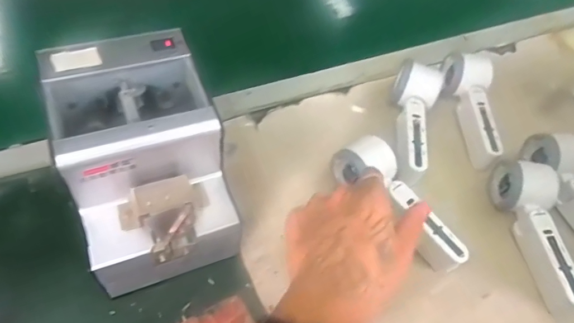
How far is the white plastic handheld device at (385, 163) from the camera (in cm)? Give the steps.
Edge pixels: (345, 146), (463, 263)
Physical size: about 17.5 cm
Size in the image = sqrt((463 - 345)^2 + (263 - 146)^2) = 166 px
Focal length: about 430 px
Depth = focal length * physical size / size in the image = 430 * 17.5 / 166 = 45.3 cm
